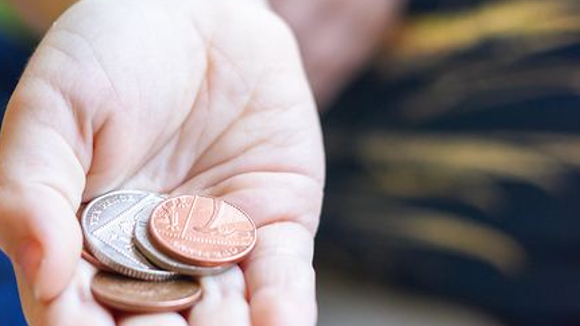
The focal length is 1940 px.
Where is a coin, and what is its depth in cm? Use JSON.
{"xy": [145, 294], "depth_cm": 35.3}
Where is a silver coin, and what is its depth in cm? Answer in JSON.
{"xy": [165, 256], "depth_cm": 36.3}
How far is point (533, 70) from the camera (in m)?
0.517
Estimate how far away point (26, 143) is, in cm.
34.6
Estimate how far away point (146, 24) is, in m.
0.378
